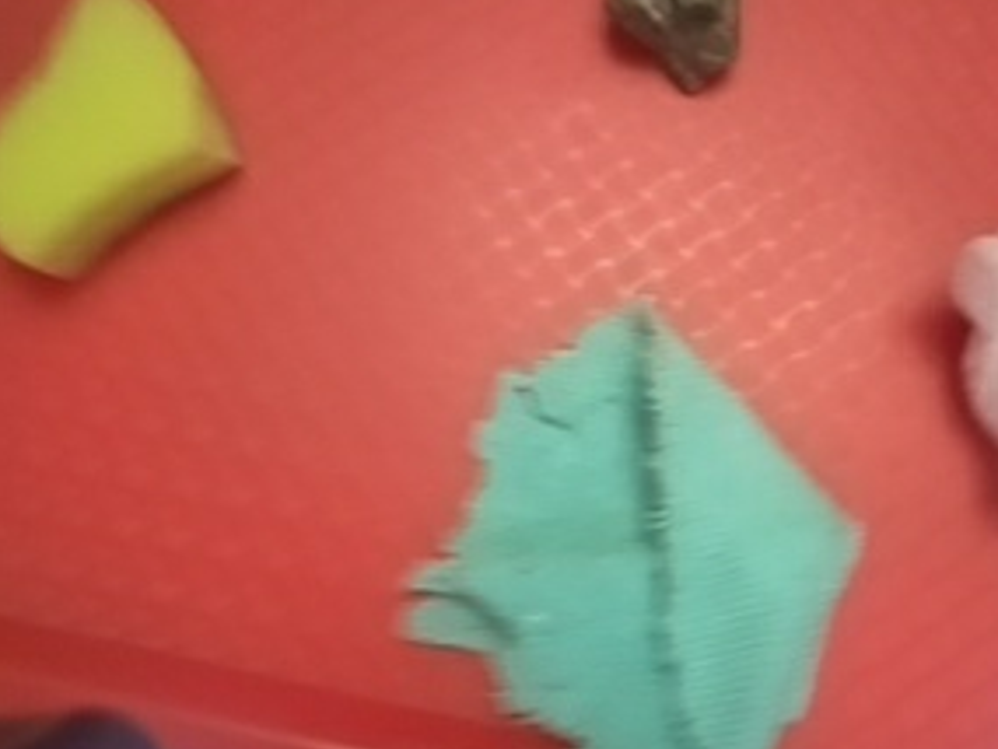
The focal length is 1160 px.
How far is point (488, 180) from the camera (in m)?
0.278
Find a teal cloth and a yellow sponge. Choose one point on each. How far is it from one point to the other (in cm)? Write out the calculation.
Teal cloth: pixel (649, 568), depth ≈ 24.9 cm
Yellow sponge: pixel (113, 131), depth ≈ 23.9 cm
Offset in the image plane ≈ 14.6 cm
Depth offset = 24.9 - 23.9 = 1.0 cm
Total distance = √(offset in the image plane² + depth offset²) = √(14.6² + 1.0²) = 14.6 cm
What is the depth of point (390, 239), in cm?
27.4
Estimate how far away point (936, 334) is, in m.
0.281
